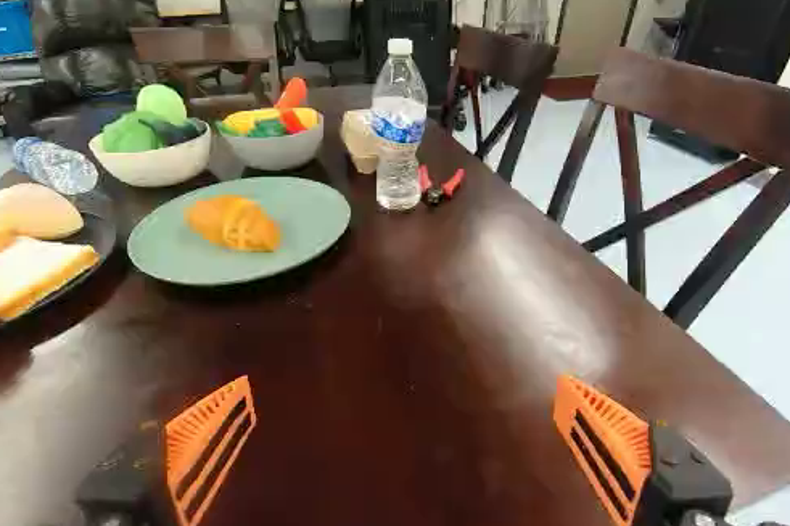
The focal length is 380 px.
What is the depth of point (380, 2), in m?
2.613
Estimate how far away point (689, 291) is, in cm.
55.9
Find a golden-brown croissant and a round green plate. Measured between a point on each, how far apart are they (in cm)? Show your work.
Golden-brown croissant: pixel (234, 222), depth ≈ 42.7 cm
Round green plate: pixel (161, 253), depth ≈ 43.4 cm
Difference across the image ≈ 9.2 cm
Depth difference = 43.4 − 42.7 = 0.7 cm
Total distance = √(difference across the image² + depth difference²) = √(9.2² + 0.7²) = 9.2 cm
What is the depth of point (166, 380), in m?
0.307
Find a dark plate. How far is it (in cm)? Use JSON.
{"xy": [100, 238], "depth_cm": 46.1}
